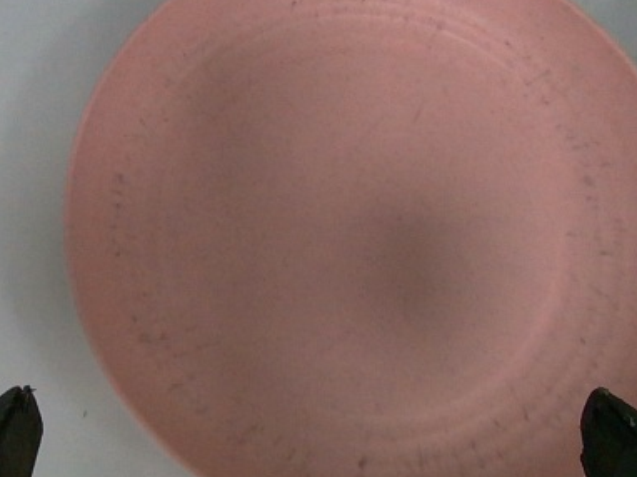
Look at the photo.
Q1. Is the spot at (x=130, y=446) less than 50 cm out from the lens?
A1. Yes

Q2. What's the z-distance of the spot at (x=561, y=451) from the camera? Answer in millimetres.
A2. 238 mm

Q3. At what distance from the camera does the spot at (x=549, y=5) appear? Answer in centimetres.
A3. 27.3 cm

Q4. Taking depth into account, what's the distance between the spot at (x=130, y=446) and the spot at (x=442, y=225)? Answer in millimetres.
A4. 145 mm

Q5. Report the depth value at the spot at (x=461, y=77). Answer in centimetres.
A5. 28.6 cm

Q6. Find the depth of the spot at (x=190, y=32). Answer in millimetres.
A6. 257 mm

